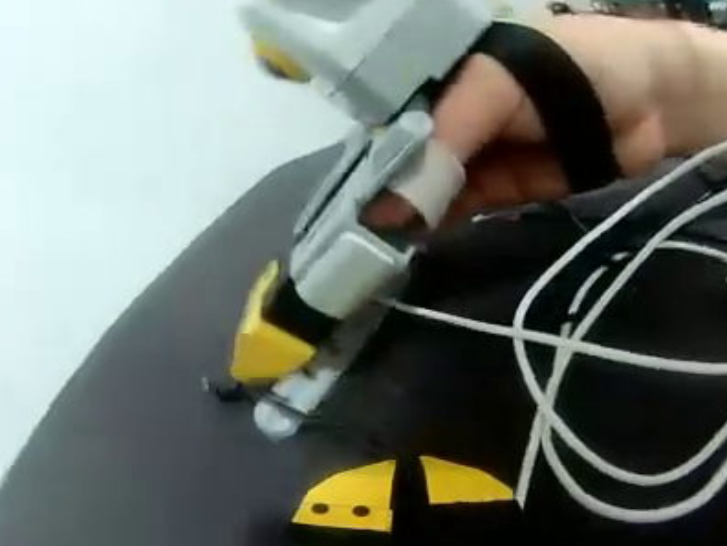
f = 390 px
depth from camera for the point at x=141, y=229
The point at x=141, y=229 sits 38 cm from the camera.
depth from camera for the point at x=279, y=8
The point at x=279, y=8 sits 9 cm from the camera.
depth from camera for the point at x=707, y=273
The point at x=707, y=273 sits 11 cm from the camera.
depth from camera for the point at x=359, y=8
The point at x=359, y=8 sits 9 cm from the camera.
depth from camera for the point at x=704, y=447
The point at x=704, y=447 sits 7 cm from the camera.
depth from camera for the point at x=445, y=363
The point at x=445, y=363 sits 15 cm from the camera.
How far into the scene is the point at x=638, y=272, counting from the camera?
The distance from the camera to the point at x=638, y=272 is 14 cm.
Between the point at x=707, y=273 and the point at x=141, y=229, what's the distance?
Taking depth into account, the point at x=707, y=273 and the point at x=141, y=229 are 48 cm apart.
